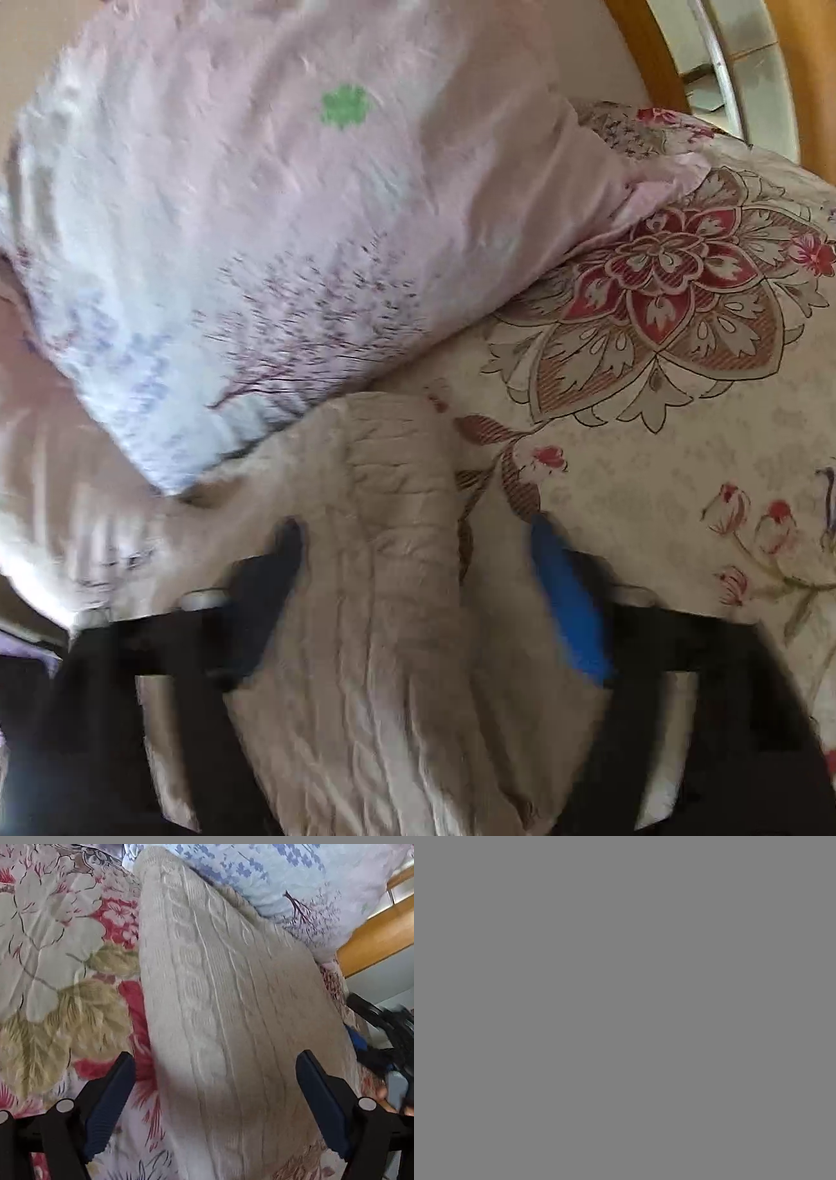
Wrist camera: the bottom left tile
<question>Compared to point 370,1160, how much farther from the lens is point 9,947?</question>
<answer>About 0.053 m.</answer>
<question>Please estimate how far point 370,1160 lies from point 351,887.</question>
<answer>About 0.315 m.</answer>
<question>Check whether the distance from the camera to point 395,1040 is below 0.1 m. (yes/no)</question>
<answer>No.</answer>
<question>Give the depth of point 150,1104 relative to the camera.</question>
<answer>About 0.133 m.</answer>
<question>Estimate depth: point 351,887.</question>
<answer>About 0.250 m.</answer>
